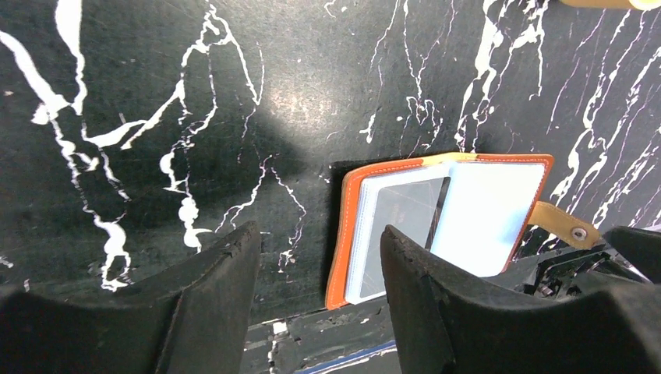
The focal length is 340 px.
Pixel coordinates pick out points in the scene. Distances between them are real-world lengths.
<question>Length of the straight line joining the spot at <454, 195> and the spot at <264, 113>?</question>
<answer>About 13.3 cm.</answer>
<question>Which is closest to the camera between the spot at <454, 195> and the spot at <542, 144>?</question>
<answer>The spot at <454, 195>.</answer>
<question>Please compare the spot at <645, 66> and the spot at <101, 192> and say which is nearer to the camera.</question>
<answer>The spot at <101, 192>.</answer>
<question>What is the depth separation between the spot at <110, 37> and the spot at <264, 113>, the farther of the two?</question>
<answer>About 3.6 cm.</answer>
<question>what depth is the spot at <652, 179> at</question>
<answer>About 37.7 cm.</answer>
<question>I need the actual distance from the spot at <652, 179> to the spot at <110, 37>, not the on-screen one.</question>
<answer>About 51.8 cm.</answer>
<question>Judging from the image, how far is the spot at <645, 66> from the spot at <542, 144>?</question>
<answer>About 10.8 cm.</answer>
